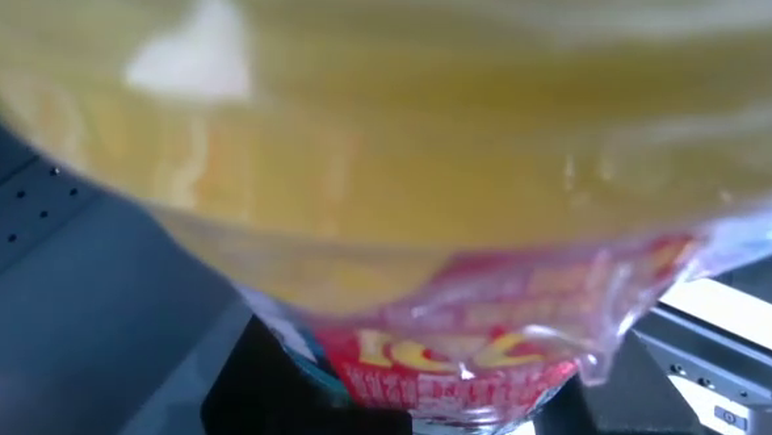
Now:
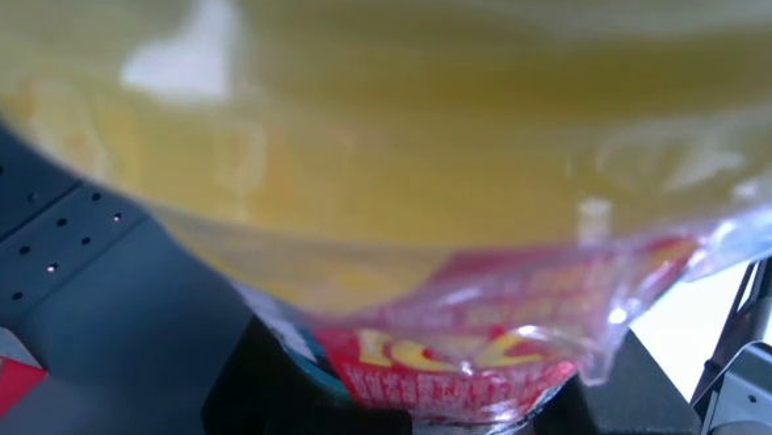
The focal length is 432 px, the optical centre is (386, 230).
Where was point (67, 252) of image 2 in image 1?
[25, 225]
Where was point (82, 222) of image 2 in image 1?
[40, 196]
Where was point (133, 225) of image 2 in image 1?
[89, 201]
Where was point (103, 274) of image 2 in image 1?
[61, 245]
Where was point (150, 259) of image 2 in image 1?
[106, 231]
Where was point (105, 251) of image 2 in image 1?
[63, 225]
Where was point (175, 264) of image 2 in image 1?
[130, 234]
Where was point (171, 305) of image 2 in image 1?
[127, 270]
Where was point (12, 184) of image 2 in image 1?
out of view
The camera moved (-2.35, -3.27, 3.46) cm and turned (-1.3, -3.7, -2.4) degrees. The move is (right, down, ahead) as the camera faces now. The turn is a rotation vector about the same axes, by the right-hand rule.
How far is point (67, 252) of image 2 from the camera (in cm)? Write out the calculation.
In image 1: (25, 225)
Lens distortion: small
With the camera's turn undone = (25, 225) rotated by (1.3, 3.7, 2.4) degrees = (70, 202)
Disparity in y = 202 - 252 = -50 px
Pixels from centre = 202 - 230 = -28 px
Depth = (focal length × move down - pixels from centre × move ahead) / disparity = (432 × (-3.27) - (-28) × 3.46) / (-50) = (-1412.64 - (-96.88)) / (-50) = -1315.76 / (-50) = 26.3 cm
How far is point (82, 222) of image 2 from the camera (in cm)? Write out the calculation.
In image 1: (40, 196)
Lens distortion: small
With the camera's turn undone = (40, 196) rotated by (1.3, 3.7, 2.4) degrees = (85, 175)
Disparity in y = 175 - 222 = -47 px
Pixels from centre = 175 - 230 = -55 px
Depth = (focal length × move down - pixels from centre × move ahead) / disparity = (432 × (-3.27) - (-55) × 3.46) / (-47) = (-1412.64 - (-190.3)) / (-47) = -1222.34 / (-47) = 26.0 cm
